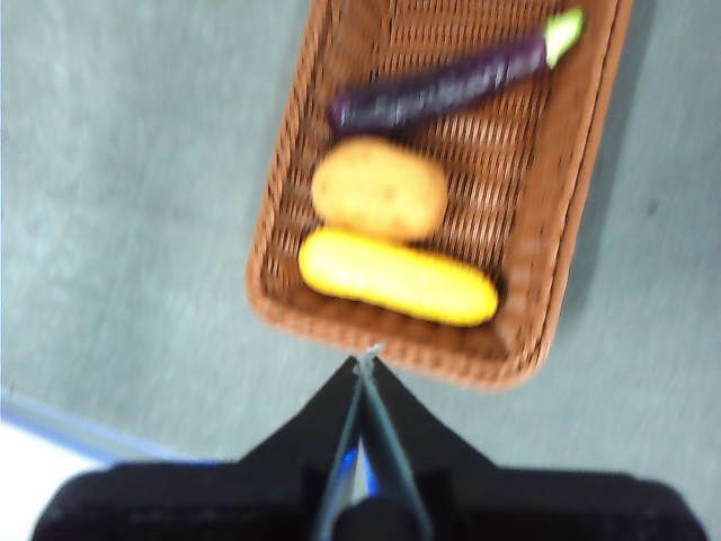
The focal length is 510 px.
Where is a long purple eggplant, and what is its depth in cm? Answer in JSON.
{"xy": [451, 83], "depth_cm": 33.1}
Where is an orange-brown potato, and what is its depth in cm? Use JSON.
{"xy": [379, 189], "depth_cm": 31.0}
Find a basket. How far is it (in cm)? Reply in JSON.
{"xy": [563, 242], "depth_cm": 28.9}
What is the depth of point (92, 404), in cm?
42.7
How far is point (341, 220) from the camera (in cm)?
32.8
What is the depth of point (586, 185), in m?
0.291
